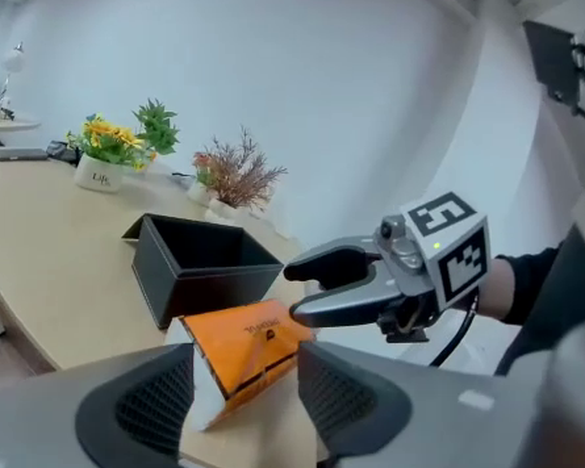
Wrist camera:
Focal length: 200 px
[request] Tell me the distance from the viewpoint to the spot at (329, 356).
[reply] 7.4 cm
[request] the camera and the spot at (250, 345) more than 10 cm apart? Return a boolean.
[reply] true
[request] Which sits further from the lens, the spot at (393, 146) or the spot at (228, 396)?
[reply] the spot at (393, 146)
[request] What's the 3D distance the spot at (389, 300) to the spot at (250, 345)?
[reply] 12.7 cm
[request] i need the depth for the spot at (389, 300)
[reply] 16.1 cm
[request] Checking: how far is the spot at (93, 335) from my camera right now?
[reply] 12.4 cm
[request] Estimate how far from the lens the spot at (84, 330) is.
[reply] 12.0 cm
